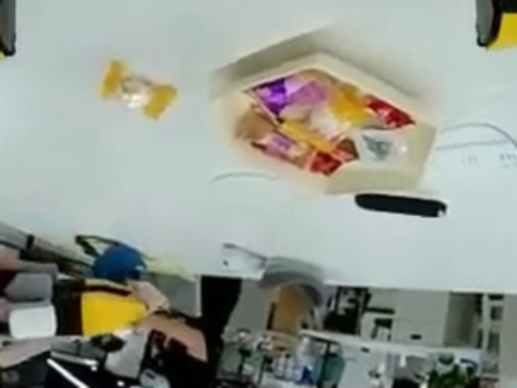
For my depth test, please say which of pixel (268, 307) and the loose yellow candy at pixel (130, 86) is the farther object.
pixel (268, 307)
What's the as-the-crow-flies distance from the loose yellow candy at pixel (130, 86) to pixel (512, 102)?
35.1 cm
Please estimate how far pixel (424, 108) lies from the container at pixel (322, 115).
9.1 cm
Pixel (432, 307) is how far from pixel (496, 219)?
231.2 cm
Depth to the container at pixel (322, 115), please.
34.0 cm
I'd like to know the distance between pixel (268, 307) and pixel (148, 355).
334.1 cm
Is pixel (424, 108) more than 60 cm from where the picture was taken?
no
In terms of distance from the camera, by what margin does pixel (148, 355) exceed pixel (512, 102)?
123.3 cm
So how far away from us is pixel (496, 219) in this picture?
48.3 cm
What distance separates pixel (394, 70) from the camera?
30.2 cm
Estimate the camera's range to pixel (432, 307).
250.8 cm
